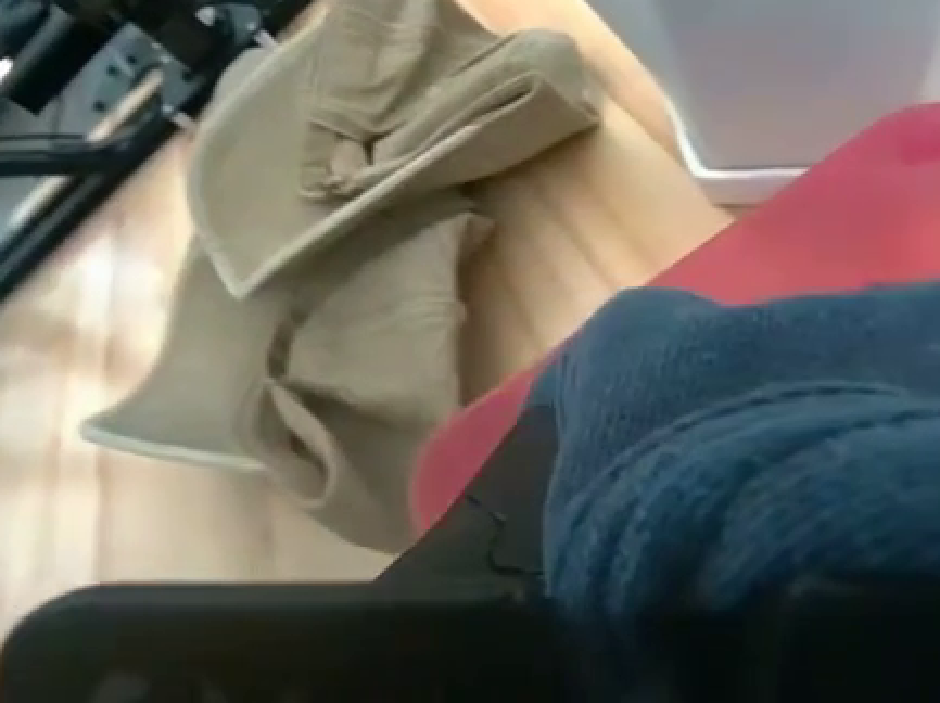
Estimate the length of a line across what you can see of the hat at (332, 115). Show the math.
Real span ≈ 19.7 cm
Edge pixels: (190, 185), (496, 35)
Span in pixels = √((496 - 190)² + (185 - 35)²) = 341 px
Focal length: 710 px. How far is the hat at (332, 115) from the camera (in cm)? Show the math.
Depth = focal length · real span / span in pixels = 710 · 19.7 / 341 = 41.0 cm
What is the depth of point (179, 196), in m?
0.588
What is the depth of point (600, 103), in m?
0.352
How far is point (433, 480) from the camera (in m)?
0.214
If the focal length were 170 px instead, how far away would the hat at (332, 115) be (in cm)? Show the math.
Depth = focal length · real span / span in pixels = 170 · 19.7 / 341 = 9.8 cm
